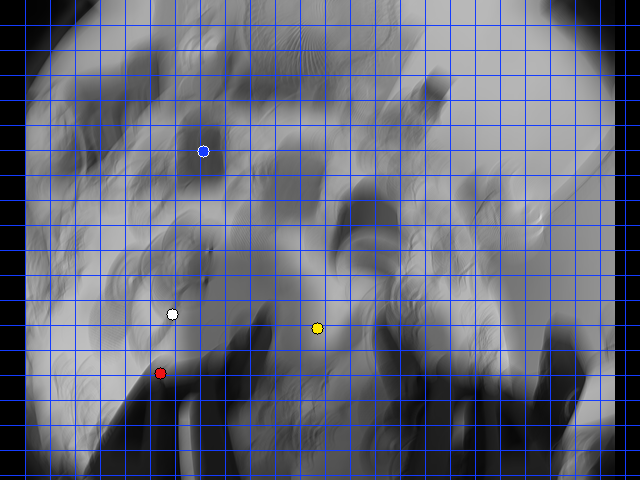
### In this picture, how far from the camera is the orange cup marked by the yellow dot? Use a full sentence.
The distance from the camera to the orange cup marked by the yellow dot comes out to 12.5 centimetres.

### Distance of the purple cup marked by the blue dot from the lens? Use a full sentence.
The range from the camera to the purple cup marked by the blue dot is 20.5 centimetres.

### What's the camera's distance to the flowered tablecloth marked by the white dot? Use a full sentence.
The camera is separated from the flowered tablecloth marked by the white dot by 17.4 centimetres.

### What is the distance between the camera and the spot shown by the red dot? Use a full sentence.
The picture puts the spot shown by the red dot at a depth of 6.0 centimetres.

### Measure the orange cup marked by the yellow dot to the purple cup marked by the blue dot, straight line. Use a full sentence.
The orange cup marked by the yellow dot and the purple cup marked by the blue dot sit about 21.9 centimetres from each other.

